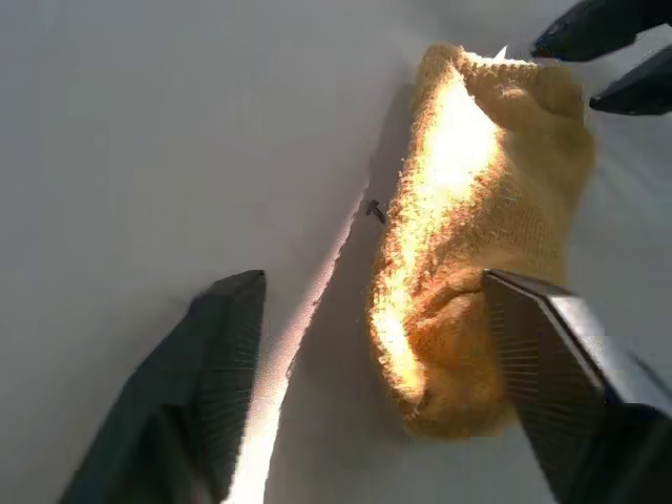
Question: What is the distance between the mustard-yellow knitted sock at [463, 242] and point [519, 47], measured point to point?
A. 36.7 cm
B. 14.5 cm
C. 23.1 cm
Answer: B. 14.5 cm

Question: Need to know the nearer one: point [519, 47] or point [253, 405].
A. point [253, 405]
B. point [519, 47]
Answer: A. point [253, 405]

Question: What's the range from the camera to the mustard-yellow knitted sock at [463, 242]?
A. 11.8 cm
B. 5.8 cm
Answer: A. 11.8 cm

